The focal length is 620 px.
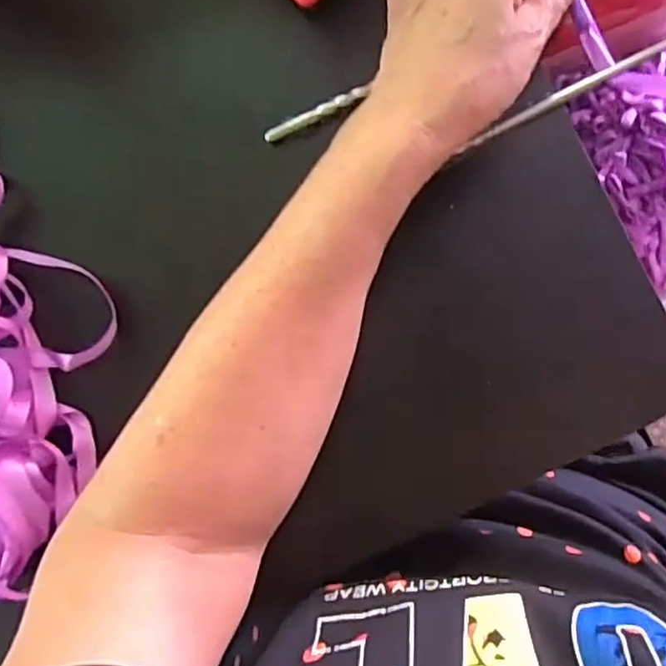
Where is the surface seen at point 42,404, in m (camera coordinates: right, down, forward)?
(-0.142, 0.036, 0.345)

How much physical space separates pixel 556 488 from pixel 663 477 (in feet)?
0.328

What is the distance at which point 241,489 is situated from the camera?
0.915ft

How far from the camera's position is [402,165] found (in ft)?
0.865

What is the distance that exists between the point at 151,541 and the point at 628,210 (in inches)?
22.71

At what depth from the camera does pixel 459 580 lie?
0.896 ft

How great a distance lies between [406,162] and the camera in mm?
264

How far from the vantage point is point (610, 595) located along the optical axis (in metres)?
0.253

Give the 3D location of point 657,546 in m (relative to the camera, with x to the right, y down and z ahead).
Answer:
(0.203, 0.133, 0.359)

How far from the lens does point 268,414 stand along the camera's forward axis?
274 mm

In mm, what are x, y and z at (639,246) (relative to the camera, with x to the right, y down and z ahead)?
(340, -96, 635)

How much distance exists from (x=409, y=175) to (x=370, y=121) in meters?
0.028

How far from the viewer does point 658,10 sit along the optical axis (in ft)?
2.156

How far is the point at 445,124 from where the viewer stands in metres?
0.262

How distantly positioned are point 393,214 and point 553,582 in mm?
182

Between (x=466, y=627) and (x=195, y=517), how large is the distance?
11.9 centimetres

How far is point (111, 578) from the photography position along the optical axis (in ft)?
0.836
